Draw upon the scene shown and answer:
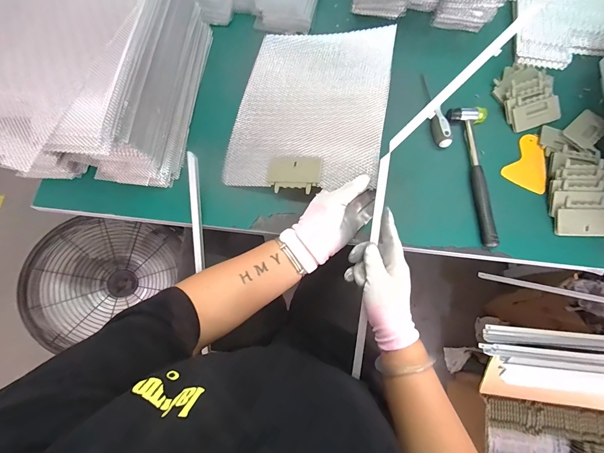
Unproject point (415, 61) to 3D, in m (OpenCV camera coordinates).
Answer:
(0.212, -0.307, 0.563)

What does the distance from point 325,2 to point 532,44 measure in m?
0.398

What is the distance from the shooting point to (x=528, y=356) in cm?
60.4

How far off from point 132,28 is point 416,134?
17.77 inches

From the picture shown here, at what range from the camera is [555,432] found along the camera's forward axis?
77.3 cm

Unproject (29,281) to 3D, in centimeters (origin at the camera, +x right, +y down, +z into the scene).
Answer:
(-70.7, 14.4, 78.8)

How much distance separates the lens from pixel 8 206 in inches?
52.20

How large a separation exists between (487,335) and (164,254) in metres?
0.911

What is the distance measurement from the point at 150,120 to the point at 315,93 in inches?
10.38

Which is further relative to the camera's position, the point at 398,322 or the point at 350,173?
the point at 350,173

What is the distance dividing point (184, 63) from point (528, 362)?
0.848 m

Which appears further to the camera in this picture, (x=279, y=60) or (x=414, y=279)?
(x=414, y=279)

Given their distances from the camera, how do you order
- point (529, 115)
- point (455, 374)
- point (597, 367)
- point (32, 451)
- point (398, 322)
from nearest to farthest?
point (32, 451), point (398, 322), point (529, 115), point (597, 367), point (455, 374)

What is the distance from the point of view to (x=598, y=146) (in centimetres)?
49.5

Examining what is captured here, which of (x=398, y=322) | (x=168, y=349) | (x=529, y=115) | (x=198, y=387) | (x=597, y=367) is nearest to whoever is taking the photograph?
(x=198, y=387)

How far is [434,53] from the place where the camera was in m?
0.581

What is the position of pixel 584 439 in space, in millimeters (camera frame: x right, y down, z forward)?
(712, 538, 765)

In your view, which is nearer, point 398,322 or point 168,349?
point 168,349

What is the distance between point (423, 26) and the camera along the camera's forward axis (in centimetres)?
59.2

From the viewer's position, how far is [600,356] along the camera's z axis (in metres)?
0.583

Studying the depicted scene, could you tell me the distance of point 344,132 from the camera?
18.36 inches

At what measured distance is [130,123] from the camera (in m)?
0.392

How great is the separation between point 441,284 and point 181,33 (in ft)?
3.534
